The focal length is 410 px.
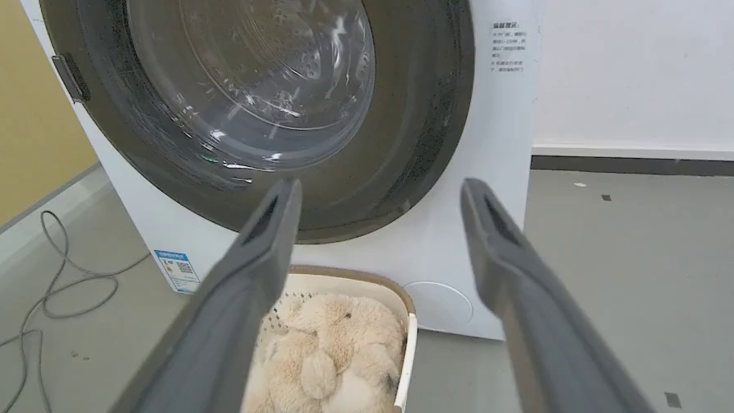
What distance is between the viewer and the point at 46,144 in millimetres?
1041

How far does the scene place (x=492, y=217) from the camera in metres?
0.098

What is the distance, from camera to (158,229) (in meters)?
0.675

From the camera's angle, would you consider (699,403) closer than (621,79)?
Yes

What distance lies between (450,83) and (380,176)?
0.455 ft

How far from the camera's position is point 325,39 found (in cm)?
44.3

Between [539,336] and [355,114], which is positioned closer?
[539,336]

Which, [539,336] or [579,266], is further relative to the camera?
[579,266]

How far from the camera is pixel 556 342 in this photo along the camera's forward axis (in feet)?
0.227

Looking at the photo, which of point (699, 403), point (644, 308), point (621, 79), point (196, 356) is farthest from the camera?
point (621, 79)

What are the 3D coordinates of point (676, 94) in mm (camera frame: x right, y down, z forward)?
(640, -230, 790)

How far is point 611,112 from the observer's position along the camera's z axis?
849 millimetres

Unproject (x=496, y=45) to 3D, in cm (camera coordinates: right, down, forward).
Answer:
(11.9, -14.7, 35.7)

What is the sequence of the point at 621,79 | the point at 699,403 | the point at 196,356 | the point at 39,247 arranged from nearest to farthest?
the point at 196,356
the point at 699,403
the point at 621,79
the point at 39,247

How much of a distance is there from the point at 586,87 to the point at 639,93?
0.105 metres

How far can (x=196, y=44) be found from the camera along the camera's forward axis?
492 mm

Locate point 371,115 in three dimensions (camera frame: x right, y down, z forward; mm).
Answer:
(4, -98, 430)

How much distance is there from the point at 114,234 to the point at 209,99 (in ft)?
2.271

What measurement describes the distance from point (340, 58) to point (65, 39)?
0.321 meters

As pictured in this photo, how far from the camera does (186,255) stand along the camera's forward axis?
69.9 centimetres

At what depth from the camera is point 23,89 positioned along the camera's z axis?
96.1cm

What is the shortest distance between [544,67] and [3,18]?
4.073 ft

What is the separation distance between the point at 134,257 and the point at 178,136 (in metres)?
0.558
